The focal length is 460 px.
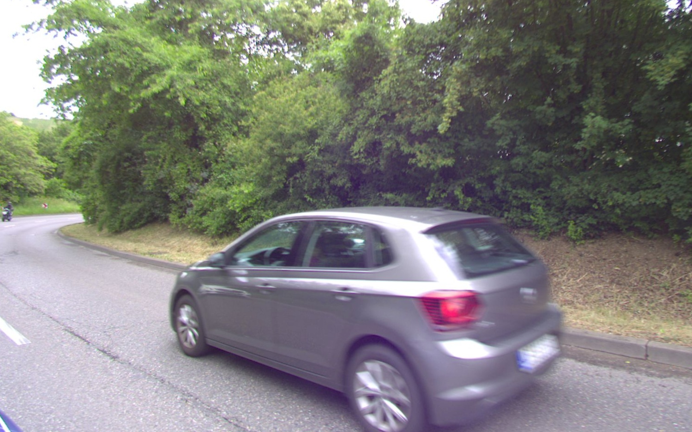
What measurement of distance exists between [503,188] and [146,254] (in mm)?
9731

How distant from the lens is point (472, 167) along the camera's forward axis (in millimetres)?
8889

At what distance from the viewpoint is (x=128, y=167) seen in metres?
17.0

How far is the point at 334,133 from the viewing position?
9912 mm

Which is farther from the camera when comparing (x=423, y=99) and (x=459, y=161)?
(x=423, y=99)

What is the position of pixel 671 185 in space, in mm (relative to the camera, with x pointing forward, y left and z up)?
(5857, -4315, 390)

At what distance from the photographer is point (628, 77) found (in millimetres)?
6617

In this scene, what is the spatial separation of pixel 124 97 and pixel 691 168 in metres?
17.7

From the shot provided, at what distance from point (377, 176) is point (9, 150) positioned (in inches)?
2329

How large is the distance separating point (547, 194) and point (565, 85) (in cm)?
179

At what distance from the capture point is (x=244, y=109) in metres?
15.6

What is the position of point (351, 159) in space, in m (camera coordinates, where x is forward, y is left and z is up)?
(9.98, -0.12, 1.21)

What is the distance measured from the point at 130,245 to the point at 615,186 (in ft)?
48.6

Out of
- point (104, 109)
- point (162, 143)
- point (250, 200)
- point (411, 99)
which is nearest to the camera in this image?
point (411, 99)

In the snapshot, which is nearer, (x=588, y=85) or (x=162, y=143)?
(x=588, y=85)

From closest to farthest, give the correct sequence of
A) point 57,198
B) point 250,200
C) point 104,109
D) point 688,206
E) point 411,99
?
point 688,206, point 411,99, point 250,200, point 104,109, point 57,198

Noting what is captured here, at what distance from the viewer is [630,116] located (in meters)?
6.76

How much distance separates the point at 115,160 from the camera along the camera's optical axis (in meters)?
20.6

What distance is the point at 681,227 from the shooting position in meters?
6.22

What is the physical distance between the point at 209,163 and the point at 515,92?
10632 millimetres

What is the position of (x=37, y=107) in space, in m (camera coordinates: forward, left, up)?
(19.24, 12.45, 4.29)

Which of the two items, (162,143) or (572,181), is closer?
(572,181)

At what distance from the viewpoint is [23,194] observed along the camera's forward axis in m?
56.1
